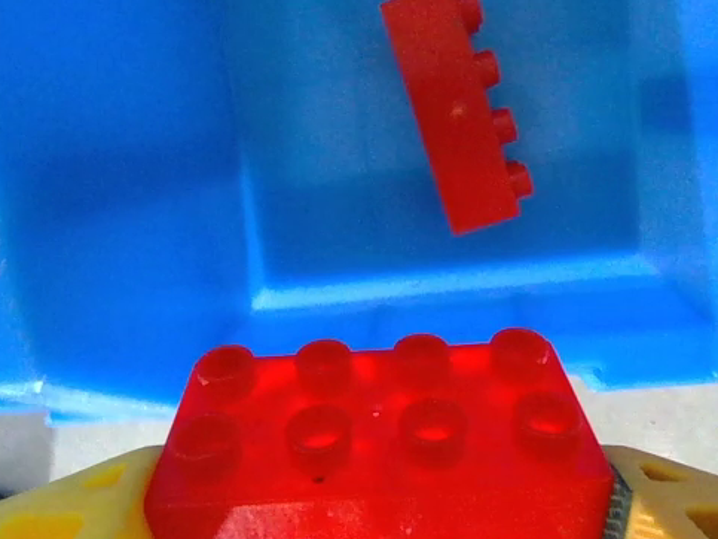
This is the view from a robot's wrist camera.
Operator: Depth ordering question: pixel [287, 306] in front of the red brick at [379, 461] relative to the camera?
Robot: No.
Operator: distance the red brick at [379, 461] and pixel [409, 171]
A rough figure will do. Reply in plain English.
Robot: The estimated distance from pixel [409, 171] to the red brick at [379, 461] is 123 millimetres.
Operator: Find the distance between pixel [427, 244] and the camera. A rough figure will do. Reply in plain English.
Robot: The camera sees pixel [427, 244] at a depth of 192 millimetres.
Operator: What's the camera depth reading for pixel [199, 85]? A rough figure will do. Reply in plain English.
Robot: Along the camera's viewing axis, pixel [199, 85] is 170 millimetres out.
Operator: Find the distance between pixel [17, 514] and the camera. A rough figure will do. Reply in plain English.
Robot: Pixel [17, 514] lies at roughly 72 millimetres from the camera.
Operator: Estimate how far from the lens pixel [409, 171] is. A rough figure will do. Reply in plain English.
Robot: The z-distance from the camera to pixel [409, 171] is 189 millimetres.
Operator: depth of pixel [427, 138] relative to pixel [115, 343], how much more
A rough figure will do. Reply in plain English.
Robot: Along the viewing axis, pixel [427, 138] lies beyond pixel [115, 343] by 33 millimetres.
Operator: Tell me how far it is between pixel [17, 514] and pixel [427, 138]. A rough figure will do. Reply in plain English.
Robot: Measured in 3D, the distance from pixel [17, 514] to pixel [427, 138] is 123 millimetres.
